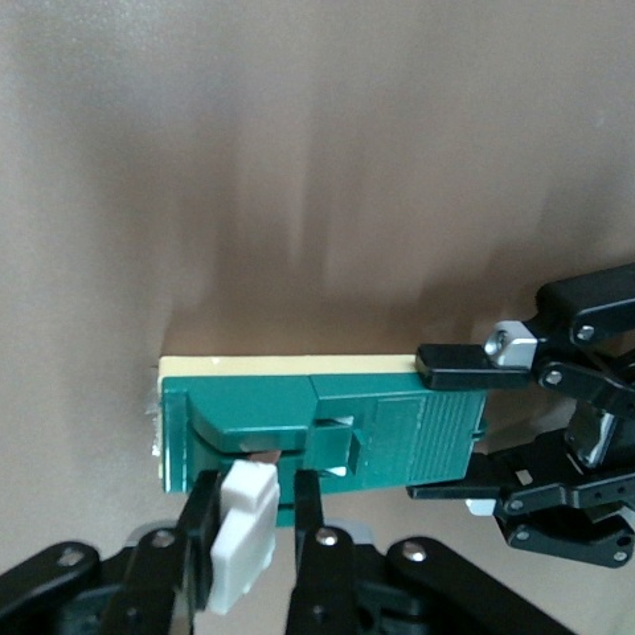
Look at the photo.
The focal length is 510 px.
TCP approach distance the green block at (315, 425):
14 millimeters
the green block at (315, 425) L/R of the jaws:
Right
